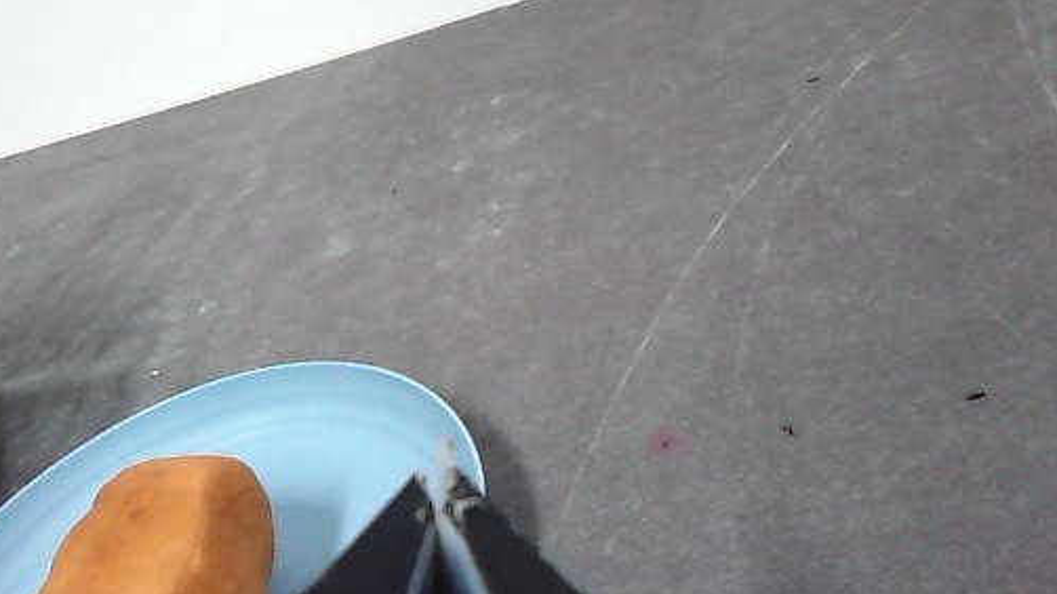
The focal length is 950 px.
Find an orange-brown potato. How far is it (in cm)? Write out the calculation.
Position in the image: (154, 588)
Opposite edges: (53, 565), (270, 565)
Apparent size = 270 - 53 = 217 px
Actual size ≈ 5.9 cm
Distance from the camera = focal length * actual size / apparent size = 950 * 5.9 / 217 = 25.8 cm
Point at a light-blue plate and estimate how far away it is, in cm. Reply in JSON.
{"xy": [331, 432], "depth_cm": 35.2}
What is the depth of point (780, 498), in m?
0.270
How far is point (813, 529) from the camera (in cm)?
25.8
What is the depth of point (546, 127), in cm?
53.2
